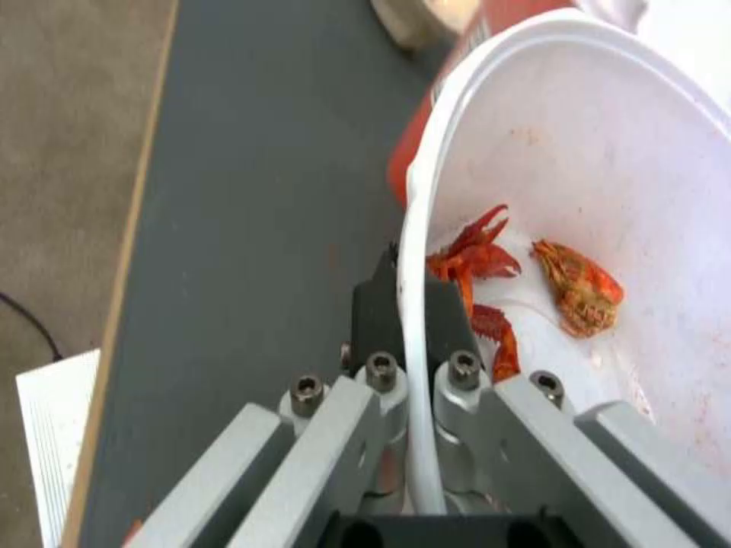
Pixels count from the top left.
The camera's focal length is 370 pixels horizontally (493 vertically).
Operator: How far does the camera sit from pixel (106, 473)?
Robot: 163 mm
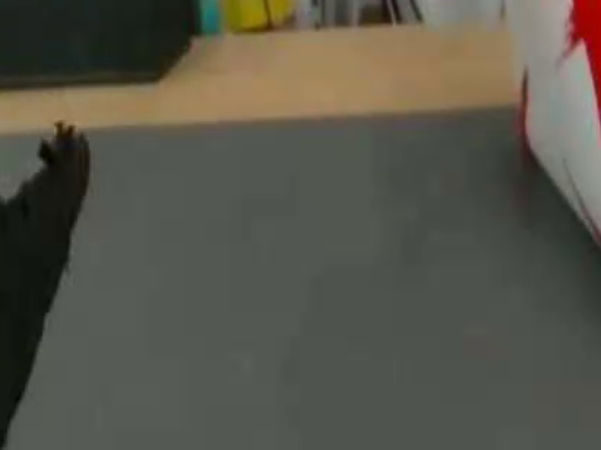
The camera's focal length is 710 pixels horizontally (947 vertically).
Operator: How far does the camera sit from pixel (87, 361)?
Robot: 362 mm
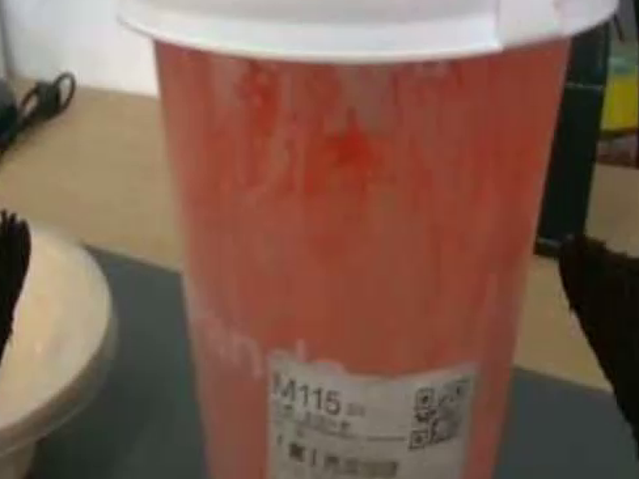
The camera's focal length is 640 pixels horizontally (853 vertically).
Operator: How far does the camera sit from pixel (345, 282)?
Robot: 99 mm
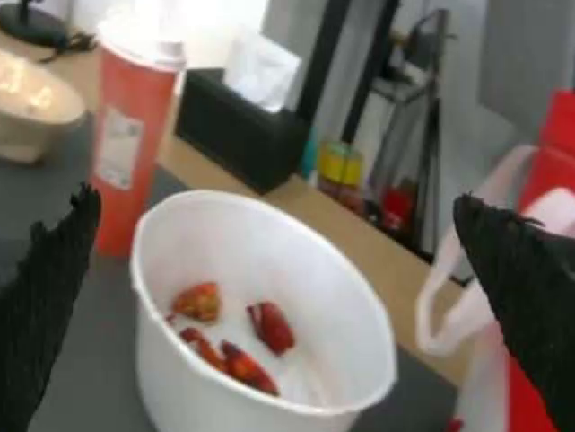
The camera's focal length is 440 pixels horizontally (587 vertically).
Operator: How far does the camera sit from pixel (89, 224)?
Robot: 108 mm
